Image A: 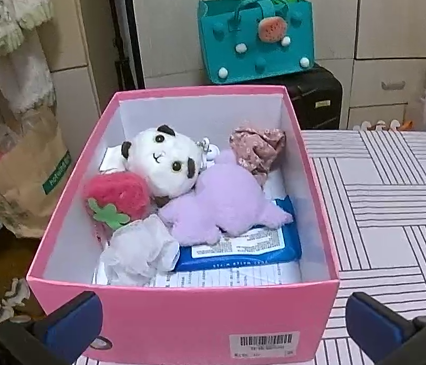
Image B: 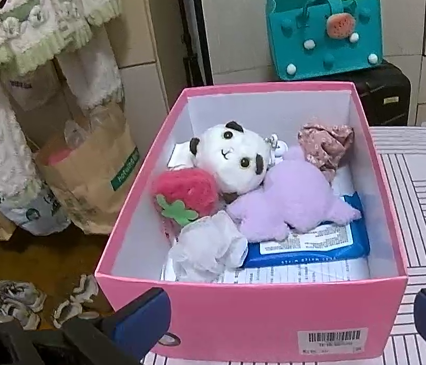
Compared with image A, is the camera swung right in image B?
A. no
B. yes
A

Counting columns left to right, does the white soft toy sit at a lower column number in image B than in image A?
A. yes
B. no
B

